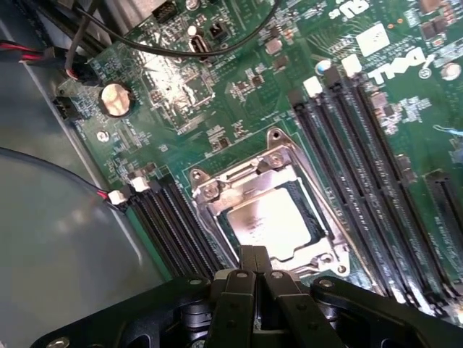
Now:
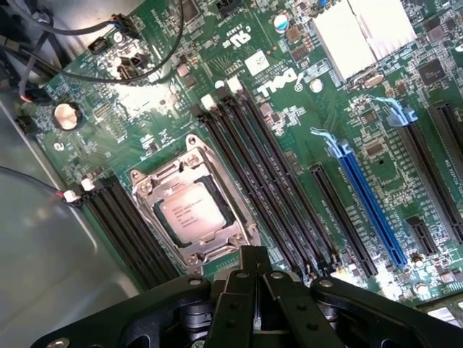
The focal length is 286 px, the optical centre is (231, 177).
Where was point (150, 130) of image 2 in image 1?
[221, 121]
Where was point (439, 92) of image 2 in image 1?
out of view
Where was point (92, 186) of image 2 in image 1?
[146, 187]
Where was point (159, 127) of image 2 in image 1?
[233, 117]
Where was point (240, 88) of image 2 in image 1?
[358, 71]
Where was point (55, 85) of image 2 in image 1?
[104, 61]
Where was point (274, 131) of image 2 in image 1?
[384, 128]
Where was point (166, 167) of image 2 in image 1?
[239, 168]
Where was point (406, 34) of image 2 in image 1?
out of view
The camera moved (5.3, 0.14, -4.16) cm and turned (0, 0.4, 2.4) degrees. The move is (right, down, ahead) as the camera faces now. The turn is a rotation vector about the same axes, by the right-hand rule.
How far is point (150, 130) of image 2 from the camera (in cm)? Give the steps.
Same point in image 1: (221, 121)
Lens distortion: small
Without the rotation = (221, 121) rotated by (0, -0.4, -2.4) degrees = (217, 121)
Disparity in x = 217 − 150 = 67 px
Pixels from centre = 217 − 231 = -14 px
Depth = (focal length × move right − pixels from centre × move ahead) / disparity = (286 × 5.3 − (-14) × (-4.16)) / 67 = (1515.8 − 58.24) / 67 = 1457.56 / 67 = 21.8 cm
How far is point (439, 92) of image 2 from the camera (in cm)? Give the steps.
Same point in image 1: out of view, so can't triangulate
Estimated depth ≈ 17.5 cm
